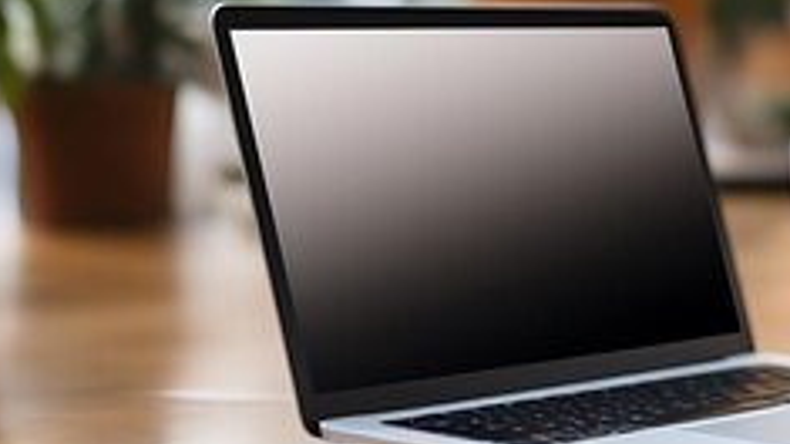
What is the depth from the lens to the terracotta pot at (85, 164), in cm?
275.6
